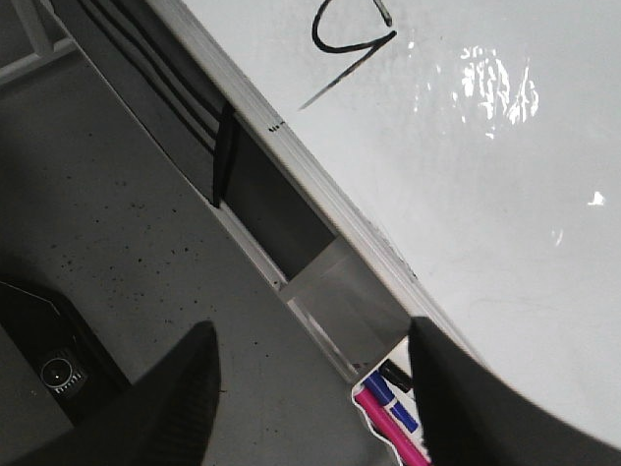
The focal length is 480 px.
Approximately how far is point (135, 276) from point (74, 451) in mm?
1071

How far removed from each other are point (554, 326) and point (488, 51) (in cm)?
15.7

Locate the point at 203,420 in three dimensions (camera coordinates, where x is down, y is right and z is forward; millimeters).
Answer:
(37, -21, 96)

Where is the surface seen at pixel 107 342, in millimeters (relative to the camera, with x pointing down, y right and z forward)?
(228, -423, 1022)

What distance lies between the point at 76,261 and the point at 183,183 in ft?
0.942

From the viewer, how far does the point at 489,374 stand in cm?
8.3

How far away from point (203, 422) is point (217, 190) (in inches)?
21.51

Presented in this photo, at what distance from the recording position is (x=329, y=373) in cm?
111.0

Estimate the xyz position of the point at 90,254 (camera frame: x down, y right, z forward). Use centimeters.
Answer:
(4.6, -48.3, 107.3)

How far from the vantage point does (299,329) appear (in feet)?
3.670

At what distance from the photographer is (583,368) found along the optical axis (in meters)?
0.274

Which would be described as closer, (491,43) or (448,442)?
(448,442)

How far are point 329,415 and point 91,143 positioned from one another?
0.836 metres

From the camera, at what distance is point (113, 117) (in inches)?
46.01

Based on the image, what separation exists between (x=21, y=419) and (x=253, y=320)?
49.9 centimetres

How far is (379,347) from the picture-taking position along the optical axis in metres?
0.546

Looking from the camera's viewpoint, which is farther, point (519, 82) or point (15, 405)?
point (15, 405)

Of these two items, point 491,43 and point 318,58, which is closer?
point 491,43

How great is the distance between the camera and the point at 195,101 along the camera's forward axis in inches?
19.10

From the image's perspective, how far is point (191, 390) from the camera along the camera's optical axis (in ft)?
0.288

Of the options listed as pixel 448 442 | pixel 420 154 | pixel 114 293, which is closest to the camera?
pixel 448 442

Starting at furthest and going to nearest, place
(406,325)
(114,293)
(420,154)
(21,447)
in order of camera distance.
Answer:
(114,293), (21,447), (406,325), (420,154)

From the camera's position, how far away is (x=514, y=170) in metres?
0.261
